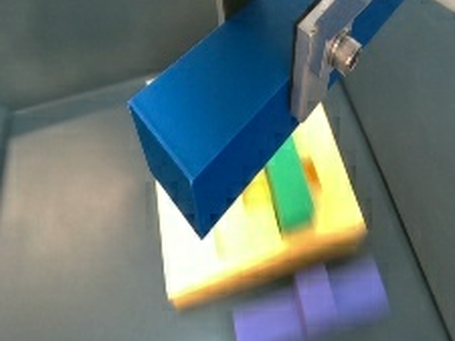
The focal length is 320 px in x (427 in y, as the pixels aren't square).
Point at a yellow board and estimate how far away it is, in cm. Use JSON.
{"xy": [247, 247], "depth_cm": 35.4}
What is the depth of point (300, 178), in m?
0.36
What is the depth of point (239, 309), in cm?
37.6
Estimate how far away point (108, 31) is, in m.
0.47
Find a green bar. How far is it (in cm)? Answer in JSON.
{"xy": [286, 178], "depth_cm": 36.0}
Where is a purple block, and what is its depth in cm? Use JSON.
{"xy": [316, 299], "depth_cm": 28.6}
